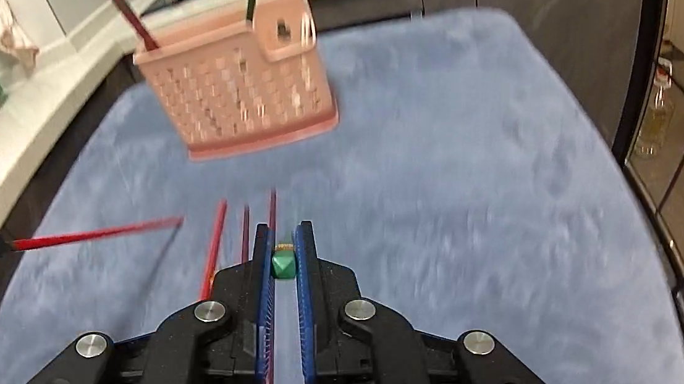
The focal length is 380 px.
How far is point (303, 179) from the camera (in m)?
0.381
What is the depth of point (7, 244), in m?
0.186
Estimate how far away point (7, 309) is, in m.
0.355
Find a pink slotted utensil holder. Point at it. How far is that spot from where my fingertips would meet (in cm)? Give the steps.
Where the fingertips would meet: at (288, 247), depth ≈ 12.9 cm
Pink slotted utensil holder: at (236, 87), depth ≈ 38.9 cm
Forward = object depth - fingertip depth = 38.9 - 12.9 = 26.0 cm
Right of the fingertips ≈ -5.1 cm
Down from the fingertips ≈ -9.2 cm
Total distance = sqrt(forward^2 + right^2 + down^2) = sqrt(26.0^2 + (-5.1)^2 + (-9.2)^2) = 28.0 cm
